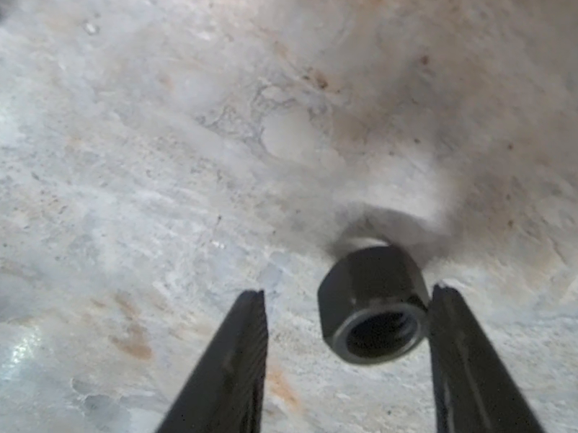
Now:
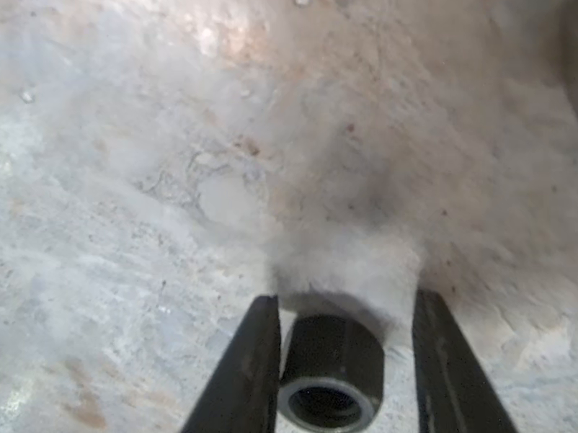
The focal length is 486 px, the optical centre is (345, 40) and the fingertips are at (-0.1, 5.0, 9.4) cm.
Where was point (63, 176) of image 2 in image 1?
[124, 111]
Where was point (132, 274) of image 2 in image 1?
[187, 210]
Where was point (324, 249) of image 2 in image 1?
[384, 184]
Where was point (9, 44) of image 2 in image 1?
out of view
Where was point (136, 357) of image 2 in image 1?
[186, 291]
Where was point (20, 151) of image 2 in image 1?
[81, 85]
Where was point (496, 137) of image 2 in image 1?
[572, 70]
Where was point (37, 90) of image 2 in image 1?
[102, 21]
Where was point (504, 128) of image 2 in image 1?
out of view
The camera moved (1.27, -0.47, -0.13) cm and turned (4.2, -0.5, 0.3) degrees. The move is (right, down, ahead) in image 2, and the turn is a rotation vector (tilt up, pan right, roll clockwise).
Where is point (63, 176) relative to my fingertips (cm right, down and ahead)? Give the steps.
Same point in image 1: (124, 111)
Lens distortion: small
With the camera's turn undone = (124, 111) rotated by (-4.2, 0.5, -0.3) degrees = (127, 149)
Shift in x = 127 - 63 = 64 px
Pixels from centre = 127 - 345 = -218 px
Depth = (focal length * move right - pixels from centre * move ahead) / shift = (486 * 1.27 - (-218) * (-0.13)) / 64 = (617.22 - 28.34) / 64 = 588.88 / 64 = 9.2 cm
Right of the camera ≈ -5.3 cm
Down from the camera ≈ 2.4 cm
From the fingertips = (right, down, depth) - fingertips = (-5.3, 2.4, 9.2) - (-0.1, 5.0, 9.4) = (-5.2, -2.6, -0.2) cm
Between the fingers? no
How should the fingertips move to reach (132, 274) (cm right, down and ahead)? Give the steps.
Same point in image 1: (187, 210)
Lens distortion: small
With the camera's turn undone = (187, 210) rotated by (-4.2, 0.5, -0.3) degrees = (188, 251)
Shift in x = 188 - 132 = 56 px
Pixels from centre = 188 - 345 = -157 px
Depth = (focal length * move right - pixels from centre * move ahead) / shift = (486 * 1.27 - (-157) * (-0.13)) / 56 = (617.22 - 20.41) / 56 = 596.81 / 56 = 10.7 cm
Right of the camera ≈ -4.7 cm
Down from the camera ≈ 4.8 cm
From the fingertips = (right, down, depth) - fingertips = (-4.7, 4.8, 10.7) - (-0.1, 5.0, 9.4) = (-4.6, -0.2, 1.3) cm
Between the fingers? maybe
